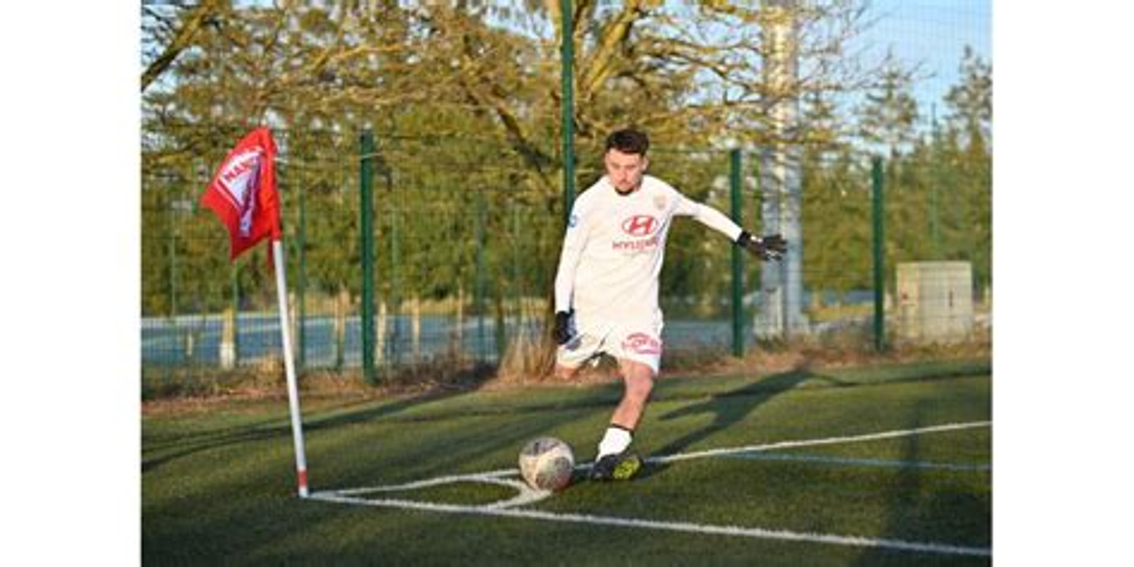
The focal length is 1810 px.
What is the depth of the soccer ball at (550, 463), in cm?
927.0
